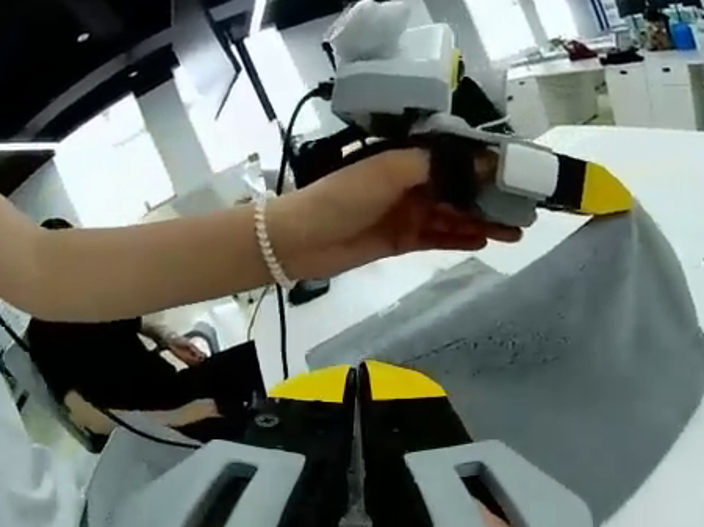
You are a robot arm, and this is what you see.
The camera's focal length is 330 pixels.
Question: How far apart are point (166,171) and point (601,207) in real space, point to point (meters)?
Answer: Looks like 4.979 m.

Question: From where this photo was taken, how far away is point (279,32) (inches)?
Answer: I'd estimate 151.4 in.

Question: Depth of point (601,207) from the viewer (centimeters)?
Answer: Around 13.6 cm.

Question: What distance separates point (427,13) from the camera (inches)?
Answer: Roughly 128.6 in from the viewpoint.

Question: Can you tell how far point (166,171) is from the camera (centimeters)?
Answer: The camera is 407.1 cm from point (166,171).

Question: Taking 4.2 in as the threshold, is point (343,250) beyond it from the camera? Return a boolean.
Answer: true

